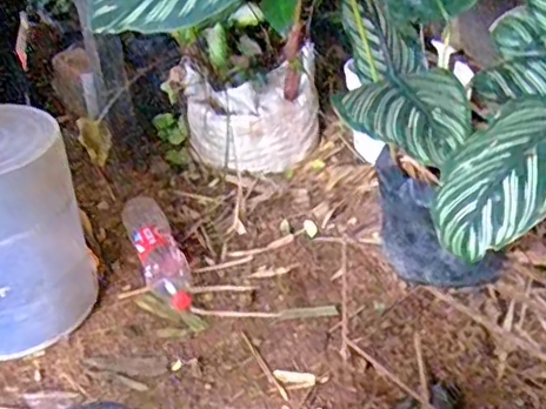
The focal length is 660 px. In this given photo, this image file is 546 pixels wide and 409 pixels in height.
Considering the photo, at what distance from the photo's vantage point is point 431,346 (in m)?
1.11

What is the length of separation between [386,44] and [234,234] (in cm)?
73.8

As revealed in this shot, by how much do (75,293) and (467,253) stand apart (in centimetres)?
80.7

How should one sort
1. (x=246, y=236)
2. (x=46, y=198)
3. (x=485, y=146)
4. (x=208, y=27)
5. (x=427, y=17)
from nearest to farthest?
(x=485, y=146) → (x=427, y=17) → (x=46, y=198) → (x=246, y=236) → (x=208, y=27)

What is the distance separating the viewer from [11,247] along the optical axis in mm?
1022

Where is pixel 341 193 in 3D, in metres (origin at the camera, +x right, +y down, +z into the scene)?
(0.152, -0.025, 1.465)

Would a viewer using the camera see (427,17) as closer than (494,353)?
Yes

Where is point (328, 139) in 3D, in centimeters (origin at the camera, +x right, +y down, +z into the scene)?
(13.8, -16.2, 163.6)

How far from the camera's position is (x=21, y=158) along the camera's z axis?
1012 millimetres

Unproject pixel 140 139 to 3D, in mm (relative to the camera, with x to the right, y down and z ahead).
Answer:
(-321, -158, 1579)

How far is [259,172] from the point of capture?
1549 millimetres

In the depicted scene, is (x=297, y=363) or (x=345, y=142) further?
(x=345, y=142)

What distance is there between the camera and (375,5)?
0.71m

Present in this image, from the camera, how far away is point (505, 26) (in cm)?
68.3

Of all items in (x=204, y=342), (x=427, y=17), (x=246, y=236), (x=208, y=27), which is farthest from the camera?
(x=208, y=27)

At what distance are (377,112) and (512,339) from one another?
616 mm

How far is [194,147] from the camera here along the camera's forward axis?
162.6 cm

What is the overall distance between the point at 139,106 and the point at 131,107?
23mm

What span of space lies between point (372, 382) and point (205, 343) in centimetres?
29.7

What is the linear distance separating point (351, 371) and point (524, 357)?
26.9 cm

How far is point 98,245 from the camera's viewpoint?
1.44 m

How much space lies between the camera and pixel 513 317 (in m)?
1.11
